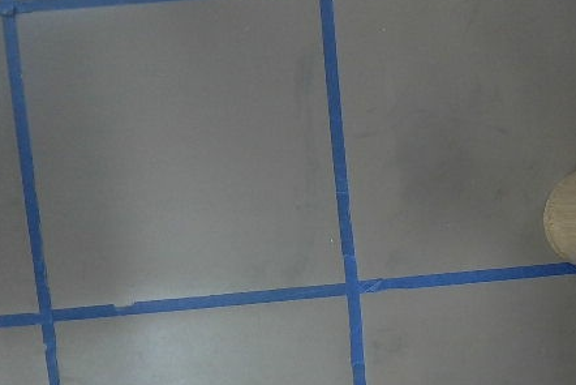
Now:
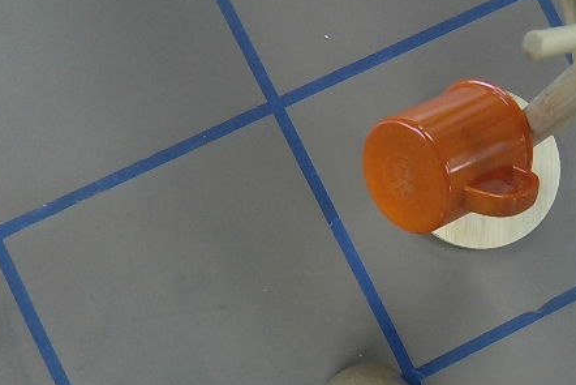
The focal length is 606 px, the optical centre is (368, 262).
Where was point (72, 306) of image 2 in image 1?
[372, 76]
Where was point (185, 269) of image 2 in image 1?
[484, 82]
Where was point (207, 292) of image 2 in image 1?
[496, 112]
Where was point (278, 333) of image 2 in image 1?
[543, 174]
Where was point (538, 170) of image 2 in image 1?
out of view
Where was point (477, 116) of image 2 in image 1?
out of view
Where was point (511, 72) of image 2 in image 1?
out of view
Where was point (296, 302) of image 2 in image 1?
[571, 152]
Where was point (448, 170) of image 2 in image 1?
out of view
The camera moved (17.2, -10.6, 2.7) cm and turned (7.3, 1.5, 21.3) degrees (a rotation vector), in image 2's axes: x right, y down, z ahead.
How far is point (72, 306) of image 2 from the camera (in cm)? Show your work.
In image 1: (372, 76)
Lens distortion: small
With the camera's turn undone = (372, 76) rotated by (-7.3, -1.5, -21.3) degrees = (305, 170)
Parallax in x = 305 - 72 = 233 px
Pixels from centre = 305 - 368 = -63 px
Depth = (focal length · move right - pixels from centre · move ahead) / parallax = (606 · 17.2 - (-63) · 2.7) / 233 = (10423.2 - (-170.1)) / 233 = 10593.3 / 233 = 45.5 cm
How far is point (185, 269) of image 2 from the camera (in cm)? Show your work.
In image 1: (484, 82)
Lens distortion: small
With the camera's turn undone = (484, 82) rotated by (-7.3, -1.5, -21.3) degrees = (408, 137)
Parallax in x = 408 - 185 = 223 px
Pixels from centre = 408 - 368 = 40 px
Depth = (focal length · move right - pixels from centre · move ahead) / parallax = (606 · 17.2 - 40 · 2.7) / 223 = (10423.2 - 108) / 223 = 10315.2 / 223 = 46.3 cm
